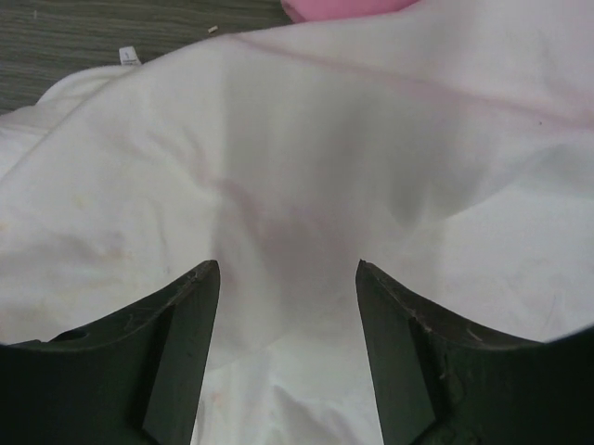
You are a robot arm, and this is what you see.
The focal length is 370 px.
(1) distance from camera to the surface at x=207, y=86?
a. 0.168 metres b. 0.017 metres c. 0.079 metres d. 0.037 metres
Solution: a.
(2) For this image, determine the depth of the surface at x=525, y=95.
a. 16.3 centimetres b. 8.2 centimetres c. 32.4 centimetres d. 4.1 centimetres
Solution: a.
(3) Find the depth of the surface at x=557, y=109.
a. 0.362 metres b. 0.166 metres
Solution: b.
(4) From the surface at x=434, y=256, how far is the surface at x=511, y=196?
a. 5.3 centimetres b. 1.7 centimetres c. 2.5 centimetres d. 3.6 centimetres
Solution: a.
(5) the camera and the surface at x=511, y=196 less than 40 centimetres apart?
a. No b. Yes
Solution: b.
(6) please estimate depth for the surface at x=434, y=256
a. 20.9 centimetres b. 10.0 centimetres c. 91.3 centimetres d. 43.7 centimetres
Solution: a.
